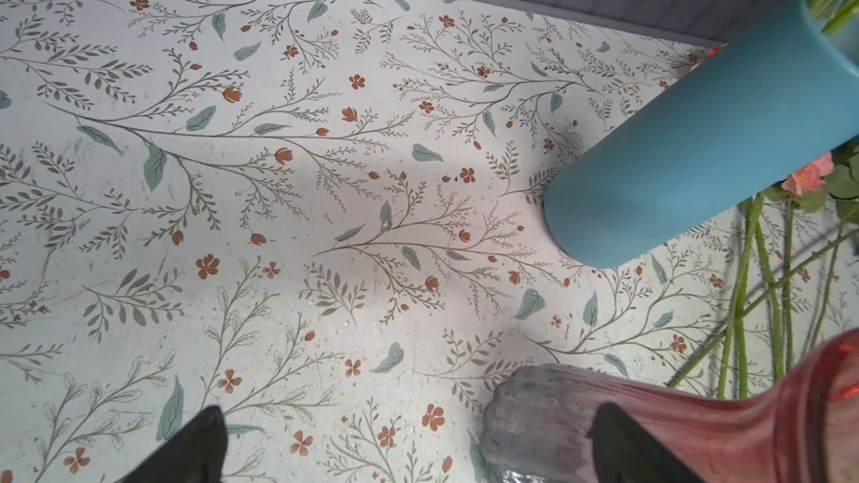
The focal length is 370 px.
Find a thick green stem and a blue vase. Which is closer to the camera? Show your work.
Thick green stem: at (760, 241), depth ~ 41.5 cm
Blue vase: at (793, 89), depth ~ 18.5 cm
Depths: 18.5 < 41.5
Closer: blue vase
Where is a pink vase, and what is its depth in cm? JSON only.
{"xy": [819, 455], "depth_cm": 9.2}
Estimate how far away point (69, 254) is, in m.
0.262
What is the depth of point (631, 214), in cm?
28.3
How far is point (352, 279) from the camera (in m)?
0.300
